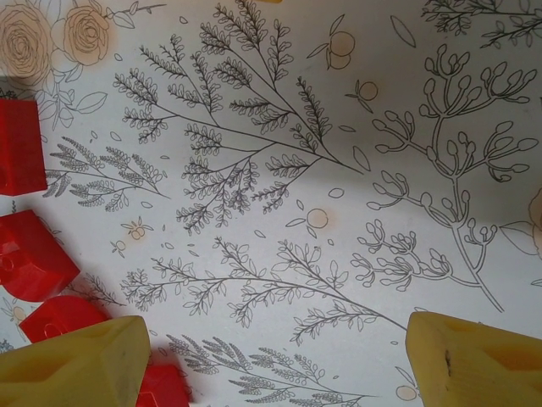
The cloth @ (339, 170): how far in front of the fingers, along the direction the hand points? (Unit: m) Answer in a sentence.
Projected onto the approach axis, the distance from the fingertips to the cloth @ (339, 170) comes to 0.059 metres.
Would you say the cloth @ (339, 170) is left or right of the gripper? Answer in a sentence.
To grasp the cloth @ (339, 170), the jaws have to slide right.
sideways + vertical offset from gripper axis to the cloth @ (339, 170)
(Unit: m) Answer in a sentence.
In the gripper's own frame, pointing the fingers straight at the cloth @ (339, 170) calls for a shift of 0.026 metres right and 0.027 metres up.
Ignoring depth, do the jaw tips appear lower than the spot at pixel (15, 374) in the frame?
No.
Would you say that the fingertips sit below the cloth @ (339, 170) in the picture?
Yes.
